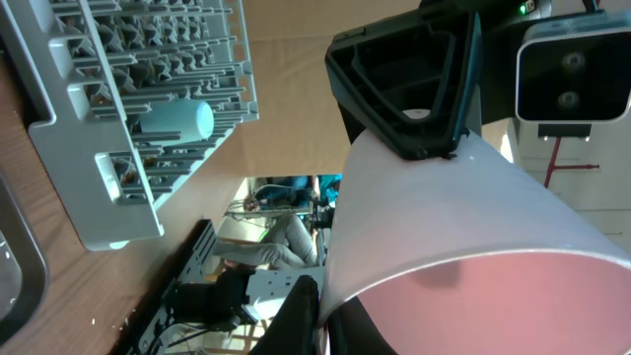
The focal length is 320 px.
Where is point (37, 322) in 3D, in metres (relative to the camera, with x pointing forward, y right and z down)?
(0.322, -0.285, 0.147)

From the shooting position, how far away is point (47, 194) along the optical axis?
33.6cm

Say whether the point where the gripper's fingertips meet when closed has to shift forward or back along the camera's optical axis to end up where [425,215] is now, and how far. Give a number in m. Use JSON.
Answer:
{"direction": "back", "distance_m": 0.020}

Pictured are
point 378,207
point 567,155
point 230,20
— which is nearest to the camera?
point 378,207

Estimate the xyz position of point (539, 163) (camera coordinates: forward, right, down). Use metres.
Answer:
(3.264, 2.277, -0.152)

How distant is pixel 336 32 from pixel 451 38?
0.785 metres

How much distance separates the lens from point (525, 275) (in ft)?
0.377

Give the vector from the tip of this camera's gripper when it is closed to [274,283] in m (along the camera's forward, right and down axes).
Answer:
(0.393, -0.066, 0.127)

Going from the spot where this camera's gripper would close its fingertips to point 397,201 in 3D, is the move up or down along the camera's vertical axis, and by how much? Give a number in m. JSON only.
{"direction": "up", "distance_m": 0.028}

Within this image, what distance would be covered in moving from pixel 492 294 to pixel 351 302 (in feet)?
0.250

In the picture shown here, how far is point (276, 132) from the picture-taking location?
95.9 cm

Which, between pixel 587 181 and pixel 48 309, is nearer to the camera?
pixel 48 309

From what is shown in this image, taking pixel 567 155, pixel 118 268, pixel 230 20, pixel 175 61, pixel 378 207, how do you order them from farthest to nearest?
pixel 567 155
pixel 230 20
pixel 175 61
pixel 118 268
pixel 378 207

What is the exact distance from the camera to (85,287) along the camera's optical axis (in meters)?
0.380

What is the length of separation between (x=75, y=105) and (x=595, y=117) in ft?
1.306

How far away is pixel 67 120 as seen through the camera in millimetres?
311

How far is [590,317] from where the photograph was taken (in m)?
0.099

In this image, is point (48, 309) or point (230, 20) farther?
point (230, 20)

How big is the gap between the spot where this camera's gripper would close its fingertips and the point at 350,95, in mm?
68

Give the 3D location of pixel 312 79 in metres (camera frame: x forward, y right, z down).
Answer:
(0.881, -0.017, -0.271)

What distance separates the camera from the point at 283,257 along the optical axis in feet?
6.195

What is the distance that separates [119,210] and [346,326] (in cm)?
37.0

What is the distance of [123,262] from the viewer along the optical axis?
1.470 feet

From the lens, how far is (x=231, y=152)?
878 millimetres

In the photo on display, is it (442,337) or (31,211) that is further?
(31,211)

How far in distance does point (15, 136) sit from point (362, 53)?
35.8cm

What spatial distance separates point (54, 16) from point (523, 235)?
14.94 inches
